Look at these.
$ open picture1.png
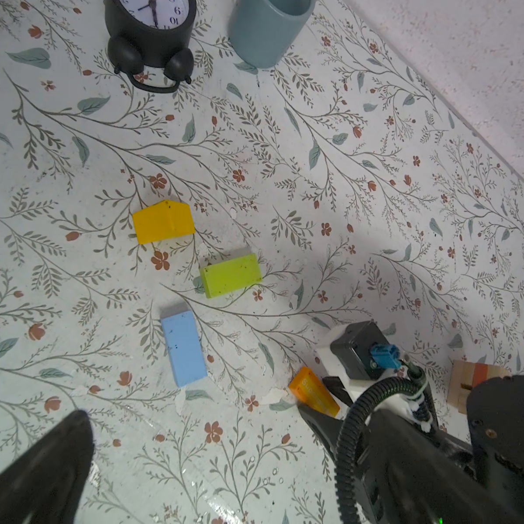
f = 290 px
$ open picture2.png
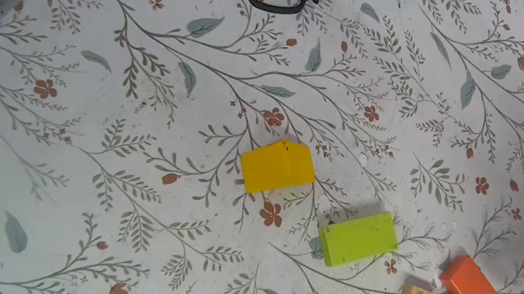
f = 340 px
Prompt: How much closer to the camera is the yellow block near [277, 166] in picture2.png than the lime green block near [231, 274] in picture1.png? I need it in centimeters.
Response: 4.7 cm.

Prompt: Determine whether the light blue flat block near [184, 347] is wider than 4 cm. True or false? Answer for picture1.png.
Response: False.

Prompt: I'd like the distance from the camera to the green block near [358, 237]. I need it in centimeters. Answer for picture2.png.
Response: 26.9 cm.

